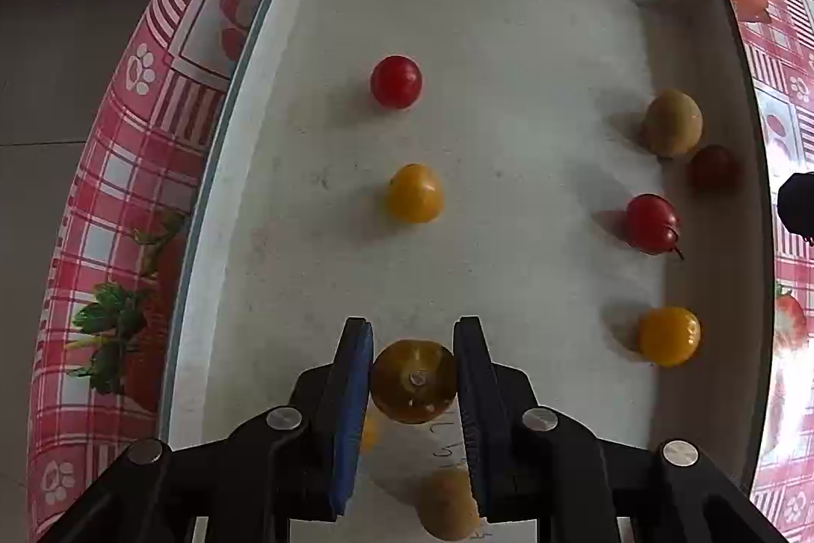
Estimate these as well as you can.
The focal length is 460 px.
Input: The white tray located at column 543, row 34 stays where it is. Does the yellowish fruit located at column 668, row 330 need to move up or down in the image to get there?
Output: Up
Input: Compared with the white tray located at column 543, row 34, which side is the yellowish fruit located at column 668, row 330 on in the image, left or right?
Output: Right
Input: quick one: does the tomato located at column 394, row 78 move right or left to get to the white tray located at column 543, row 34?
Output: Right
